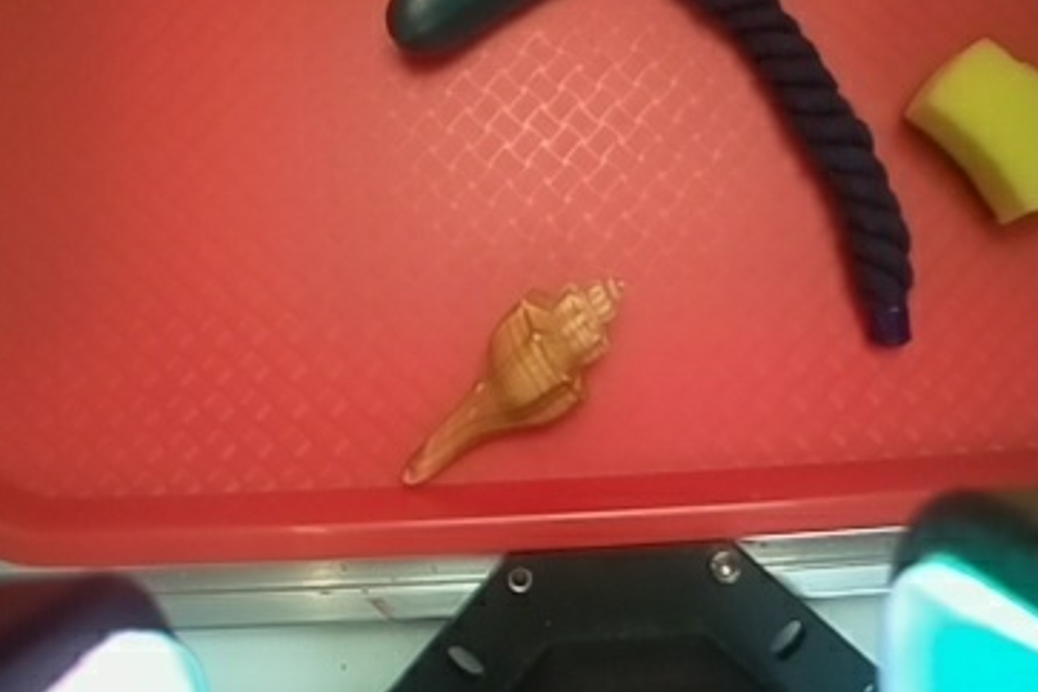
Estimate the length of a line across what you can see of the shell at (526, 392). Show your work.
True size ≈ 2.7 cm
Opposite edges: (484, 365), (563, 416)
Size in pixels = √((563 − 484)² + (416 − 365)²) = 94 px
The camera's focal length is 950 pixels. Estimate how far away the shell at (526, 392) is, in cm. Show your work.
Depth = focal length × true size / size in pixels = 950 × 2.7 / 94 = 27.3 cm
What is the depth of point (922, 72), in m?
0.30
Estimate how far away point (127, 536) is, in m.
0.27
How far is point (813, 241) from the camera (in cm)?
29.2
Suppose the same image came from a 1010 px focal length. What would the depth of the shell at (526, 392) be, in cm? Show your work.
Depth = focal length × true size / size in pixels = 1010 × 2.7 / 94 = 29.0 cm
